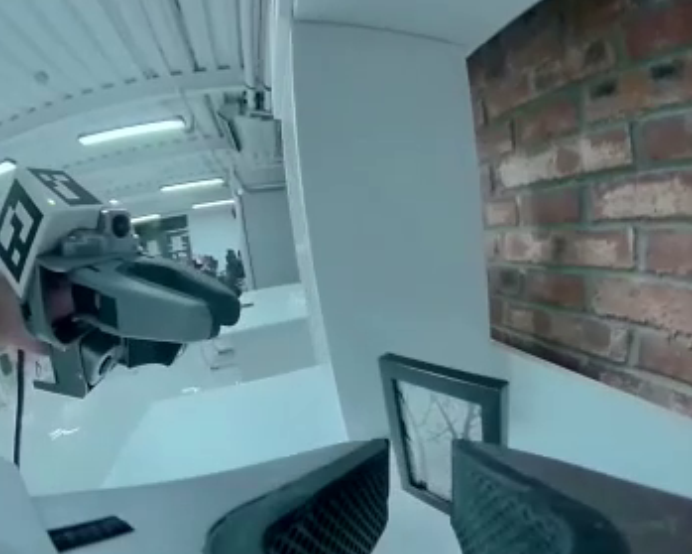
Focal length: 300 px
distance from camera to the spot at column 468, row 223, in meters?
0.363 m

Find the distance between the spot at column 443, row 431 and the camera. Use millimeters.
218 mm

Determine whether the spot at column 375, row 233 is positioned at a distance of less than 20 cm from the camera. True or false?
false

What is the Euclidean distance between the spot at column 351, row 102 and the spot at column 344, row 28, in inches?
3.8 in

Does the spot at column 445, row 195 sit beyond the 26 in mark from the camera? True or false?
false

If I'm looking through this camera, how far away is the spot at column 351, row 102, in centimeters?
31.7 cm

